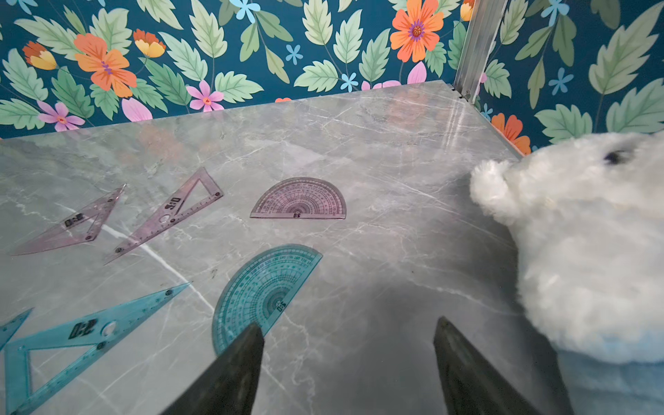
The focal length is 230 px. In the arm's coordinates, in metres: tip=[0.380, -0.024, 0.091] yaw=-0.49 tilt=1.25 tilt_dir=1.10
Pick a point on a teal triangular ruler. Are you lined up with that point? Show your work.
Teal triangular ruler: pixel (98, 330)
Spot straight below the gripper: (352, 378)
Gap right in the image: about -0.198 m
Gap up in the image: about 0.029 m
Image right, in the arm's axes = (cos(yaw), sin(yaw)) = (cos(-0.49), sin(-0.49)) = (0.882, -0.471)
Image up, in the arm's axes = (-sin(yaw), cos(yaw)) = (0.471, 0.882)
Move = gap right * image right + gap up * image up = -0.198 * (0.882, -0.471) + 0.029 * (0.471, 0.882) = (-0.161, 0.119) m
Target = tip + move = (0.380, -0.024) + (-0.161, 0.119) = (0.219, 0.095) m
Distance to move = sqrt((-0.161)^2 + 0.119^2) = 0.200 m
Lined up (within 0.02 m)? 0.200 >= 0.02, so no
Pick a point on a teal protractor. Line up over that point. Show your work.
Teal protractor: pixel (261, 288)
Spot straight below the gripper: (352, 378)
Gap right in the image: about -0.075 m
Gap up in the image: about 0.058 m
Image right, in the arm's axes = (cos(yaw), sin(yaw)) = (cos(-0.49), sin(-0.49)) = (0.882, -0.471)
Image up, in the arm's axes = (-sin(yaw), cos(yaw)) = (0.471, 0.882)
Move = gap right * image right + gap up * image up = -0.075 * (0.882, -0.471) + 0.058 * (0.471, 0.882) = (-0.039, 0.086) m
Target = tip + move = (0.380, -0.024) + (-0.039, 0.086) = (0.341, 0.062) m
Distance to move = sqrt((-0.039)^2 + 0.086^2) = 0.094 m
Lined up to begin with (within 0.02 m)? 0.094 >= 0.02, so no
